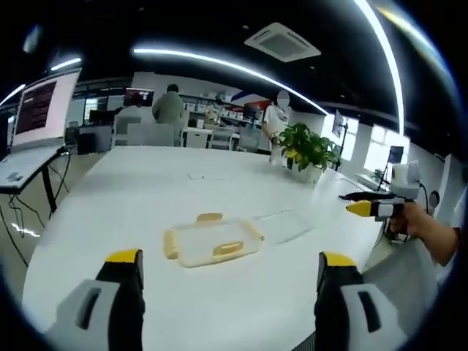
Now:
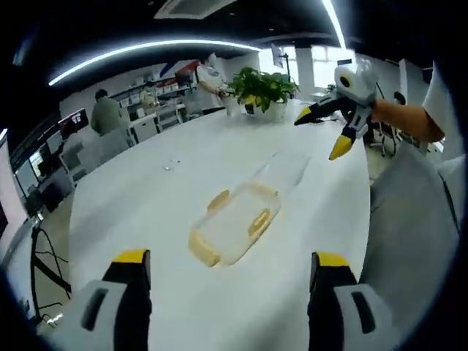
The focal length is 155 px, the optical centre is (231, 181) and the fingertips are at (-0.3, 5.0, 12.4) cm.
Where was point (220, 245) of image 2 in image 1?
[186, 248]
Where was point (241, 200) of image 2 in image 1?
[229, 228]
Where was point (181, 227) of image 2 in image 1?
[168, 221]
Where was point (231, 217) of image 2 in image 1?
[211, 235]
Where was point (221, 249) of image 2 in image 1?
[185, 252]
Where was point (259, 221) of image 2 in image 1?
[228, 247]
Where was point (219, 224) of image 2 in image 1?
[198, 234]
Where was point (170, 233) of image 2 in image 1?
[156, 220]
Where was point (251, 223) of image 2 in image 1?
[219, 244]
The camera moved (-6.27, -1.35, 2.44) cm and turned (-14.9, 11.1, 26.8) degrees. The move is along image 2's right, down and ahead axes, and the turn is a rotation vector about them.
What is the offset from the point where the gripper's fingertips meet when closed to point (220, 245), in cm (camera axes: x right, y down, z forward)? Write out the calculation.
Same point in image 1: (186, 248)
Lens distortion: small
With the camera's turn undone = (186, 248) rotated by (14.9, -11.1, -26.8) degrees = (184, 227)
Disparity in x = 184 − 220 = -36 px
Pixels from centre = 184 − 231 = -47 px
Depth = (focal length × move right − pixels from centre × move ahead) ÷ disparity = (155 × (-6.27) − (-47) × 2.44) ÷ (-36) = (-971.85 − (-114.68)) ÷ (-36) = -857.17 ÷ (-36) = 23.8 cm
Right of the camera ≈ -1.9 cm
Down from the camera ≈ 10.4 cm
From the fingertips = (right, down, depth) − fingertips = (-1.9, 10.4, 23.8) − (-0.3, 5.0, 12.4) = (-1.6, 5.4, 11.4) cm
Between the fingers? no
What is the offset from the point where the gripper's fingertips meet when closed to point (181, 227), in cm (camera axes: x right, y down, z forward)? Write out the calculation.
Same point in image 1: (168, 221)
Lens distortion: small
With the camera's turn undone = (168, 221) rotated by (14.9, -11.1, -26.8) degrees = (153, 214)
Disparity in x = 153 − 181 = -28 px
Pixels from centre = 153 − 231 = -78 px
Depth = (focal length × move right − pixels from centre × move ahead) ÷ disparity = (155 × (-6.27) − (-78) × 2.44) ÷ (-28) = (-971.85 − (-190.32)) ÷ (-28) = -781.53 ÷ (-28) = 27.9 cm
Right of the camera ≈ -9.7 cm
Down from the camera ≈ 8.8 cm
From the fingertips = (right, down, depth) − fingertips = (-9.7, 8.8, 27.9) − (-0.3, 5.0, 12.4) = (-9.4, 3.8, 15.5) cm
Between the fingers? no
